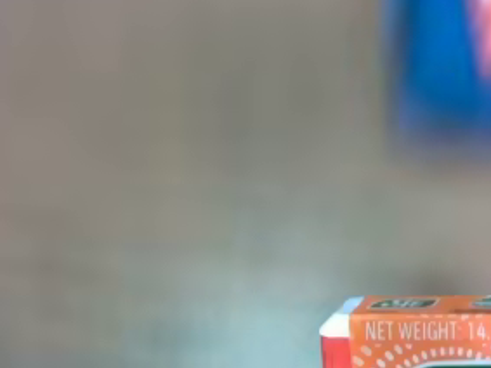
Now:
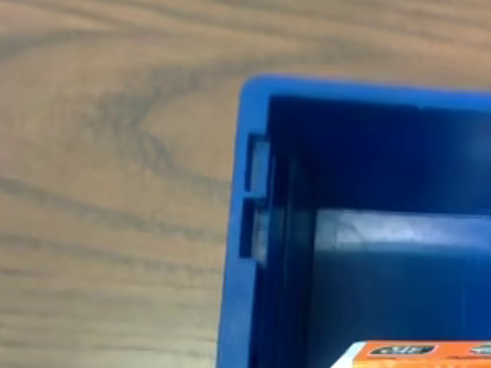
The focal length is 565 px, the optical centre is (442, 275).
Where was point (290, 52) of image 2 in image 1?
out of view
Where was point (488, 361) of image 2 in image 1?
moved
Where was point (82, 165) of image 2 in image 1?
out of view
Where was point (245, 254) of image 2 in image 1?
out of view
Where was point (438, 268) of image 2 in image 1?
out of view
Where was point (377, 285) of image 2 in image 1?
out of view
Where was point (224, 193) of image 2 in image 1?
out of view
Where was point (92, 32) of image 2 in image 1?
out of view
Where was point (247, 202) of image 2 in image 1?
out of view
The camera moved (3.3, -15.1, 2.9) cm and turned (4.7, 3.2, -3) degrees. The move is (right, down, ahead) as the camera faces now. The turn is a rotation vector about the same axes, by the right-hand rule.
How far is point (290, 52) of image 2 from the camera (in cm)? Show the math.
Same point in image 1: out of view, so can't triangulate
Depth: about 22.0 cm
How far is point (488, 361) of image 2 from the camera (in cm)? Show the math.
Same point in image 1: it moved, so can't triangulate
Depth: about 7.3 cm
